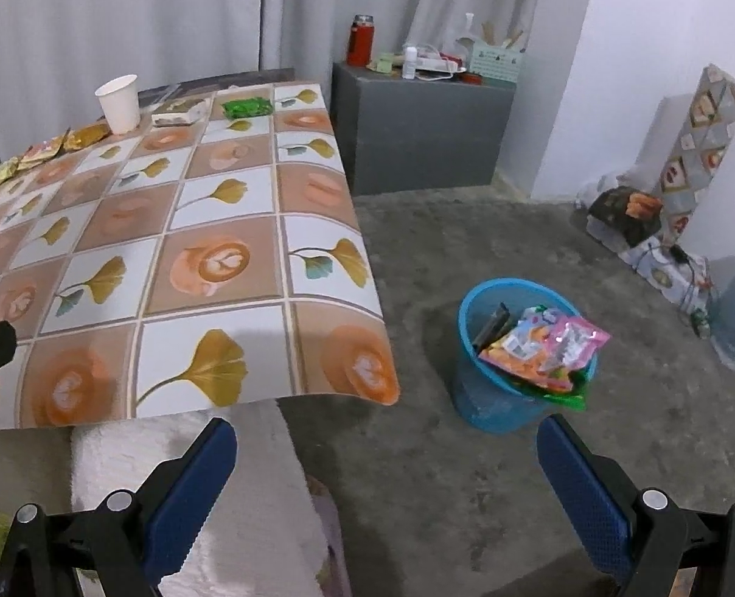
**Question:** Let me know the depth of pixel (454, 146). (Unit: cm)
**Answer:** The depth is 117 cm.

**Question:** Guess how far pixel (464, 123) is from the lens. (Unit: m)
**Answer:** Around 1.11 m.

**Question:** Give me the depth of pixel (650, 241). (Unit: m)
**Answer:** Estimated at 1.04 m.

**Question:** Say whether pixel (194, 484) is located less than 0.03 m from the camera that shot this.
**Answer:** no

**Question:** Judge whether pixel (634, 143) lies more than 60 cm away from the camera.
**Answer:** yes

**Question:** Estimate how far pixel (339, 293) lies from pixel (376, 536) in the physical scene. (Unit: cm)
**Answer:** 46 cm

